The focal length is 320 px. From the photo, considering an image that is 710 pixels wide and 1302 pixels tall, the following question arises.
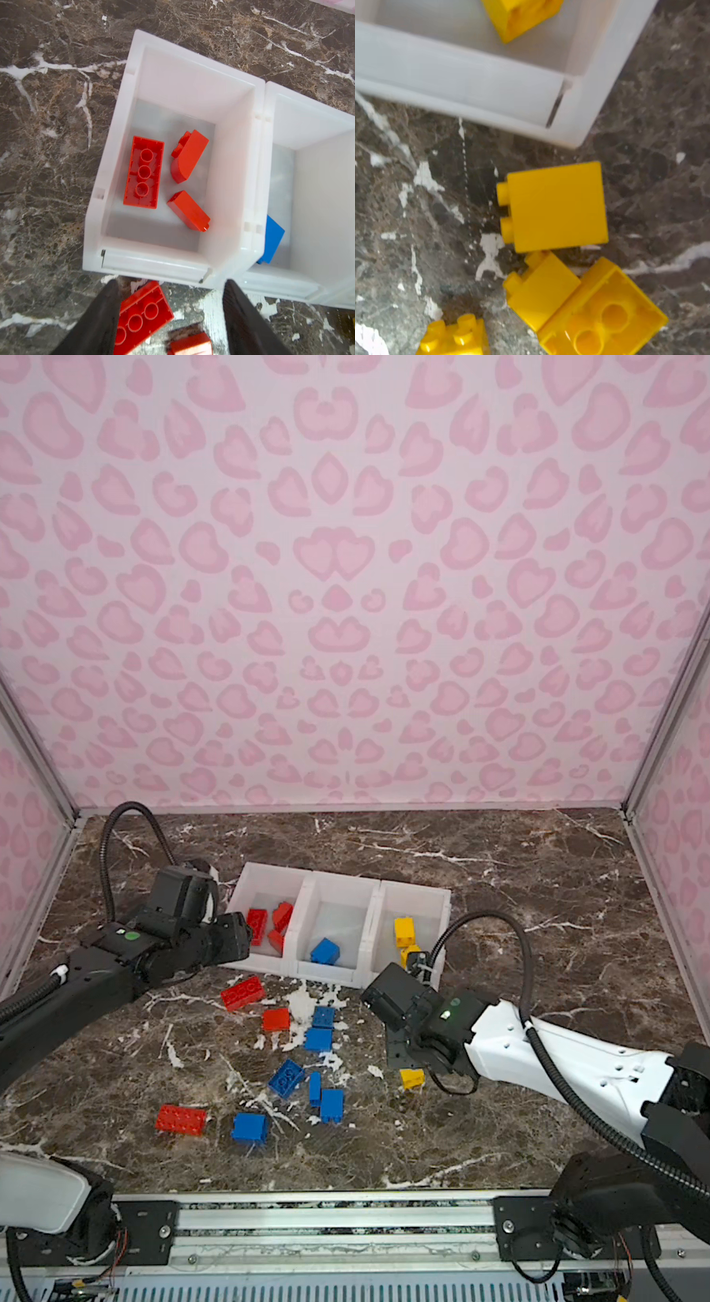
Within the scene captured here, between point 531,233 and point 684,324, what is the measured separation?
0.321 ft

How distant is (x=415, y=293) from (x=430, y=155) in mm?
70

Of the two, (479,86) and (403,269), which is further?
(403,269)

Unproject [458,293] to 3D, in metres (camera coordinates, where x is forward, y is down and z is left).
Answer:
(0.163, 0.057, 0.039)

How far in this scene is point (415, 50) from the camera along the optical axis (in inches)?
4.72

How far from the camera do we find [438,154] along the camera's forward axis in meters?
0.164

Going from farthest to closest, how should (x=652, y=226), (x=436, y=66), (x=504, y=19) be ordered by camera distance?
(x=652, y=226), (x=504, y=19), (x=436, y=66)

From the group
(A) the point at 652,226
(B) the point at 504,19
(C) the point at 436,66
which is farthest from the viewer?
(A) the point at 652,226

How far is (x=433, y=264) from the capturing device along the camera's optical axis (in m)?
0.161

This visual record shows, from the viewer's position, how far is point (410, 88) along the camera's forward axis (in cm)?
12.8

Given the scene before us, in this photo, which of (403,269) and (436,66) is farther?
(403,269)

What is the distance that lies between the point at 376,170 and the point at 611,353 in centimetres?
14.0

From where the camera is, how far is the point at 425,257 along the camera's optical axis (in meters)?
0.161

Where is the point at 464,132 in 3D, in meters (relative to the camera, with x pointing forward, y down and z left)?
(0.166, -0.022, 0.036)

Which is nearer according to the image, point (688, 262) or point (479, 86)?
point (479, 86)

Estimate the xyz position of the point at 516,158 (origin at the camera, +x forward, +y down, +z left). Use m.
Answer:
(0.169, -0.009, 0.010)

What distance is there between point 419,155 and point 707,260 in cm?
15.3

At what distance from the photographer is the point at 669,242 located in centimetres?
17.7

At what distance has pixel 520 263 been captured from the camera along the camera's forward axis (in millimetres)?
168

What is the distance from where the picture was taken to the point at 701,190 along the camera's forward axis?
18.0 cm

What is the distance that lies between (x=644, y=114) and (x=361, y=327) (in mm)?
180

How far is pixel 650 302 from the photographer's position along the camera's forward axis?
151 millimetres

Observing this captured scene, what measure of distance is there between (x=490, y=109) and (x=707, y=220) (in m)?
0.121
